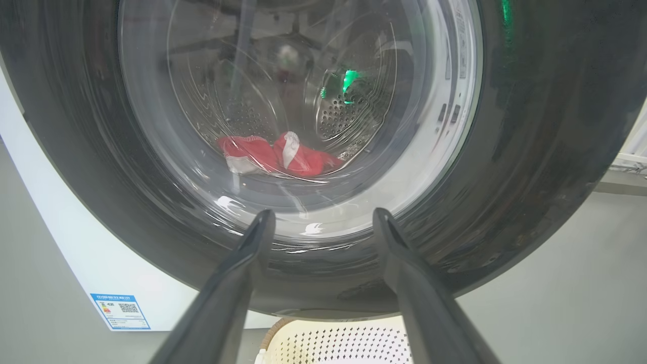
Tell me the distance from the viewpoint to the point at (113, 121).
[a] 34.0 cm
[b] 69.8 cm
[c] 23.8 cm
[d] 48.7 cm
Answer: c
Estimate the distance from the camera to the steel drum at (344, 111).
[a] 22.8 cm
[b] 50.0 cm
[c] 33.7 cm
[d] 74.2 cm
Answer: c
What's the camera depth reading for the red clothes at (283, 156)?
[a] 37.3 cm
[b] 70.4 cm
[c] 19.7 cm
Answer: a
10 cm: is the point at (70, 33) farther than that from the camera?
[a] No
[b] Yes
Answer: b
Which is nearest the camera out of the point at (104, 147) and the point at (202, 165)?
[a] the point at (202, 165)
[b] the point at (104, 147)
Answer: b
